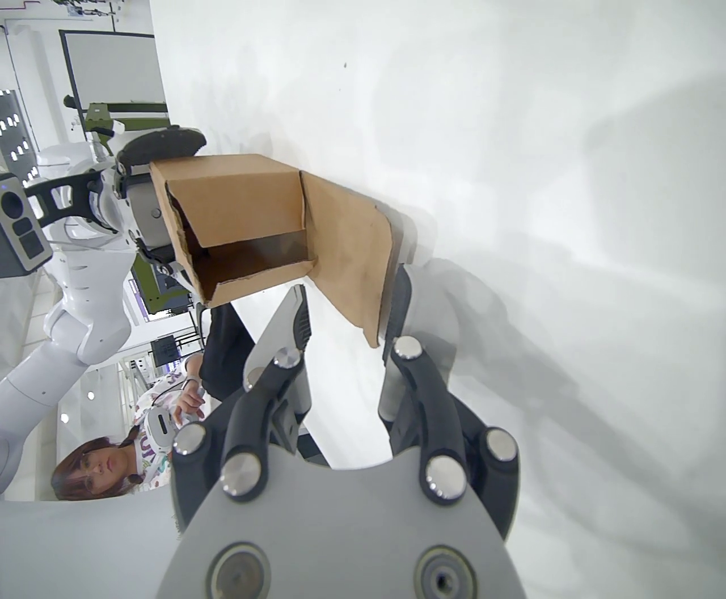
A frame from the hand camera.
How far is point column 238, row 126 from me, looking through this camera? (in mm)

Roughly 245 millimeters from the viewpoint.

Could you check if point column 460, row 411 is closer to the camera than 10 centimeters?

yes

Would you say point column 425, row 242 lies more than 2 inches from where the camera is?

yes

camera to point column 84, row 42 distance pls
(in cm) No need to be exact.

It's about 104 centimeters away.

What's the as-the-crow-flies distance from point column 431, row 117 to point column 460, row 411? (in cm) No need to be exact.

Somewhere around 10 centimeters.

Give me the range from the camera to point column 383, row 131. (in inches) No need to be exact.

It's about 4 inches away.

